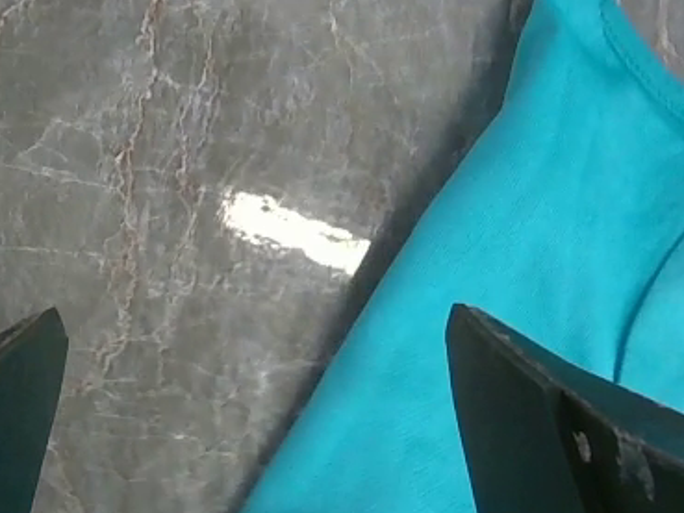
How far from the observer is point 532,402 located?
10.4 centimetres

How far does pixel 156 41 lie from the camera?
22.6 centimetres

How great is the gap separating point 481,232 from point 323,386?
6.9 centimetres

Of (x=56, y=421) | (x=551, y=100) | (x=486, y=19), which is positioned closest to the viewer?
(x=56, y=421)

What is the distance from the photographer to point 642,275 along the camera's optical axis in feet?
0.858

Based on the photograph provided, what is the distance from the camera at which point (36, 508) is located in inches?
8.38

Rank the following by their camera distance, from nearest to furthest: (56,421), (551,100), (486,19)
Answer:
(56,421) → (551,100) → (486,19)

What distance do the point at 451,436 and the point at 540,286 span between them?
0.181 feet

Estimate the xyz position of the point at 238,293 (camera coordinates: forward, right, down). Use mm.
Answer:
(233, -34, 12)

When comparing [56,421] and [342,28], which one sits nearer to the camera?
[56,421]

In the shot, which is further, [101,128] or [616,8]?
[616,8]

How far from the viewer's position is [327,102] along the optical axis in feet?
0.798

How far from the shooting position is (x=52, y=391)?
0.135 m

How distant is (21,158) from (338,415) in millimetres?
124

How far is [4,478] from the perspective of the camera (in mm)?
108

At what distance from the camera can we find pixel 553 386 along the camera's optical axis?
10.1cm

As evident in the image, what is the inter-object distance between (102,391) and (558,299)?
146 mm

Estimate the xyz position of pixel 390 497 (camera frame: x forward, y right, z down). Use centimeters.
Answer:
(22.1, 1.4, 7.2)

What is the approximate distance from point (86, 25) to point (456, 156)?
0.132 m

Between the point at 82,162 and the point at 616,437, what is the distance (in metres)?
0.181

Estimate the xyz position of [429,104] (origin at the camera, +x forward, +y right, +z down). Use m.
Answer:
(0.255, 0.030, -0.053)

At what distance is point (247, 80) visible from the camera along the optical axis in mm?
235

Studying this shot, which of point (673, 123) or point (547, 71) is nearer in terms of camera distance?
point (547, 71)
